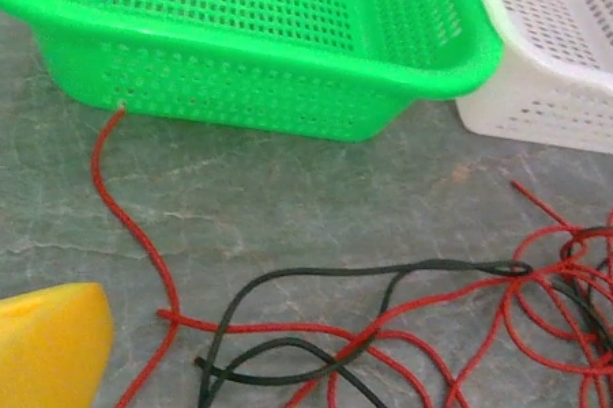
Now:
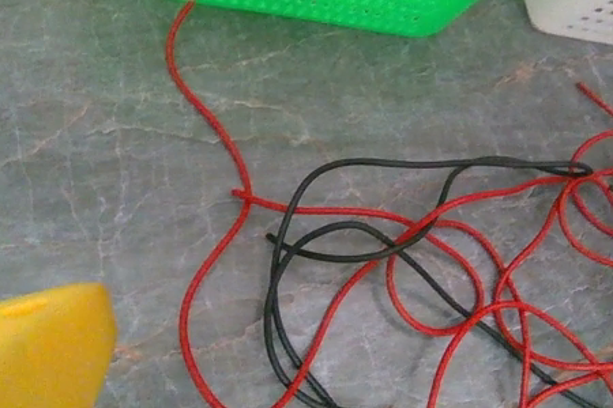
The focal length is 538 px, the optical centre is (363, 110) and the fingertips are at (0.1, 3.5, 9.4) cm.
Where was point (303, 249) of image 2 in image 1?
[235, 373]
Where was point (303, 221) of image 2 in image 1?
[235, 340]
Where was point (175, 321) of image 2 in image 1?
out of view
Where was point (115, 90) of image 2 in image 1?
[31, 205]
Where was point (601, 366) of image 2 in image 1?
out of view
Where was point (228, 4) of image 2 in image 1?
[160, 113]
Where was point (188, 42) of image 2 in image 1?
[116, 152]
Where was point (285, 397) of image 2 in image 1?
out of view
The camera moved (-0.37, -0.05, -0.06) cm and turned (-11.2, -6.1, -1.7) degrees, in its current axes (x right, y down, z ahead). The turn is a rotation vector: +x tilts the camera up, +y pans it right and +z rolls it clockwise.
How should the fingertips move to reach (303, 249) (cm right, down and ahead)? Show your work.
In image 1: (235, 373)
Lens distortion: small
Without the rotation = (235, 373) rotated by (11.2, 6.1, 1.7) degrees = (296, 246)
Shift in x = 296 - 303 = -7 px, too small to triangulate
Depth by eye ≈ 23.8 cm
Right of the camera = (x - centre x) · depth / focal length = (303 - 363) · 23.8 / 538 = -2.7 cm
Down from the camera = (y - centre y) · depth / focal length = (249 - 110) · 23.8 / 538 = 6.1 cm
From the fingertips = (right, down, depth) - fingertips = (-2.7, 6.1, 23.8) - (0.1, 3.5, 9.4) = (-2.8, 2.6, 14.4) cm
Between the fingers? no
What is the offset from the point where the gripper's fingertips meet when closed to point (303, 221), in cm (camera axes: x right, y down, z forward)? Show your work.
In image 1: (235, 340)
Lens distortion: small
Without the rotation = (235, 340) rotated by (11.2, 6.1, 1.7) degrees = (295, 218)
Shift in x = 295 - 303 = -8 px, too small to triangulate
Depth by eye ≈ 25.9 cm
Right of the camera = (x - centre x) · depth / focal length = (303 - 363) · 25.9 / 538 = -2.9 cm
Down from the camera = (y - centre y) · depth / focal length = (221 - 110) · 25.9 / 538 = 5.3 cm
From the fingertips = (right, down, depth) - fingertips = (-2.9, 5.3, 25.9) - (0.1, 3.5, 9.4) = (-3.0, 1.8, 16.5) cm
Between the fingers? no
